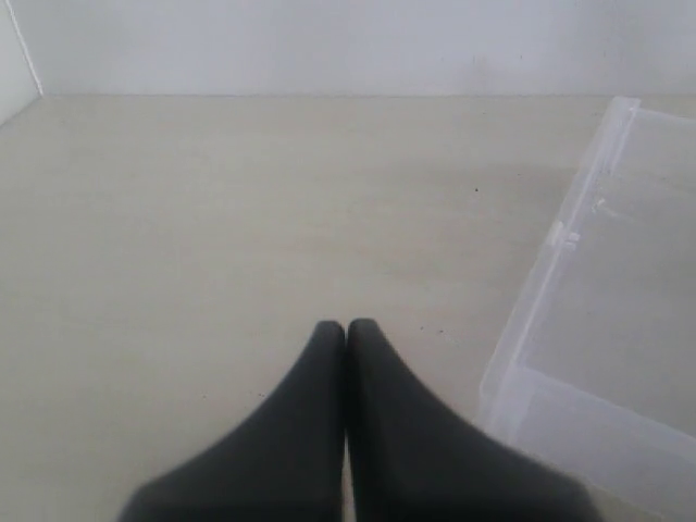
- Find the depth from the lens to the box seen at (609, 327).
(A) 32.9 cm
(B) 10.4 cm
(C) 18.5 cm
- (A) 32.9 cm
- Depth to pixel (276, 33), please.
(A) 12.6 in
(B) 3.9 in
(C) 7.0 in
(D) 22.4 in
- (D) 22.4 in
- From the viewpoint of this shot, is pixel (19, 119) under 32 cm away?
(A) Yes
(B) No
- (B) No
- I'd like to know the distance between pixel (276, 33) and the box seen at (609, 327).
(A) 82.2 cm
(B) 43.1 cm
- (B) 43.1 cm
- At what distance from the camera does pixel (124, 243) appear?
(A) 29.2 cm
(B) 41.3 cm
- (B) 41.3 cm
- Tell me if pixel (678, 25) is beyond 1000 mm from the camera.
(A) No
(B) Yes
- (A) No
